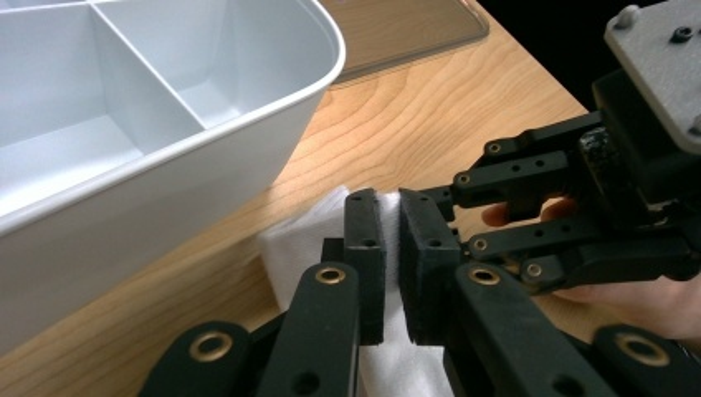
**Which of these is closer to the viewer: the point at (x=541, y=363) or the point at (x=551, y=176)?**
The point at (x=541, y=363), it seems.

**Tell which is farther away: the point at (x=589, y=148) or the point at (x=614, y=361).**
It would be the point at (x=589, y=148).

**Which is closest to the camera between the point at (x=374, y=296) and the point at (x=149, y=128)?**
The point at (x=374, y=296), it seems.

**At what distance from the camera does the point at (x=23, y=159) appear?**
It's roughly 206 millimeters from the lens.

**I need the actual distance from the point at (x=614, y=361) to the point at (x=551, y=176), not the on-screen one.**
Just about 169 millimeters.

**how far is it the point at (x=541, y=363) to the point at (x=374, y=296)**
Close to 38 millimeters.

